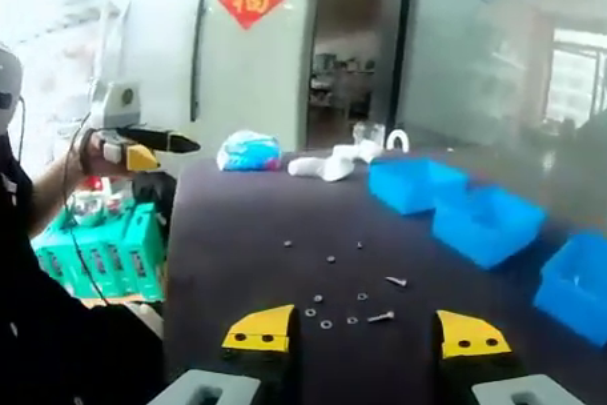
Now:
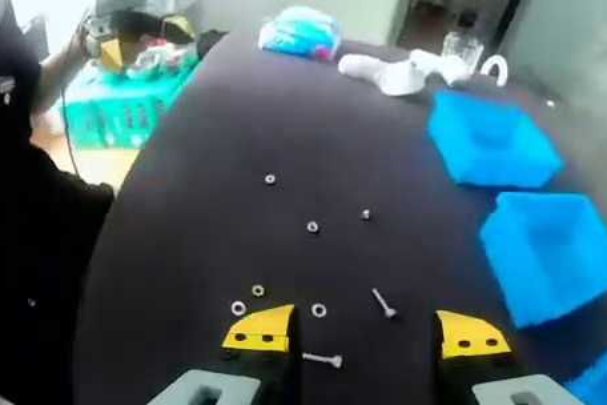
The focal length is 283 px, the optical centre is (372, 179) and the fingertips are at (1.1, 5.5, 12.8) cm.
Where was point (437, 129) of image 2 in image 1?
[377, 187]
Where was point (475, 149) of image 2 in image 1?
[409, 187]
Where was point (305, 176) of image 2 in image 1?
[306, 239]
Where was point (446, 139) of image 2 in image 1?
[388, 189]
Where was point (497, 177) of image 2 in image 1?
[430, 201]
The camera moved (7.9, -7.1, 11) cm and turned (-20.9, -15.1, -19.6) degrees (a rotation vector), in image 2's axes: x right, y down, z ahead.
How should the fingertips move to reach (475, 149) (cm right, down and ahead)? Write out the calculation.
In image 1: (409, 187)
Lens distortion: small
Corrected for the turn = (409, 187) rotated by (20.9, 15.1, 19.6) degrees = (506, 106)
Disparity in y = 106 − 149 = -43 px
Pixels from centre = 106 − 179 = -73 px
Depth = (focal length × move down − pixels from centre × move ahead) ÷ disparity = (283 × (-7.1) − (-73) × 11) ÷ (-43) = (-2009.3 − (-803)) ÷ (-43) = -1206.3 ÷ (-43) = 28.1 cm
Right of the camera ≈ 10.8 cm
Down from the camera ≈ -3.1 cm
From the fingertips = (right, down, depth) − fingertips = (10.8, -3.1, 28.1) − (1.1, 5.5, 12.8) = (9.7, -8.6, 15.3) cm
Between the fingers? no
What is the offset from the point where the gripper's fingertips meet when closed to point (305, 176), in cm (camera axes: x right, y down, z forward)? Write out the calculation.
In image 1: (306, 239)
Lens distortion: small
Corrected for the turn = (306, 239) rotated by (20.9, 15.1, 19.6) degrees = (383, 123)
Disparity in x = 383 − 305 = 78 px
Pixels from centre = 383 − 372 = 11 px
Depth = (focal length × move right − pixels from centre × move ahead) ÷ disparity = (283 × 7.9 − 11 × 11) ÷ 78 = (2235.7 − 121) ÷ 78 = 2114.7 ÷ 78 = 27.1 cm
Right of the camera ≈ -6.6 cm
Down from the camera ≈ -0.3 cm
From the fingertips = (right, down, depth) − fingertips = (-6.6, -0.3, 27.1) − (1.1, 5.5, 12.8) = (-7.7, -5.8, 14.3) cm
Between the fingers? no
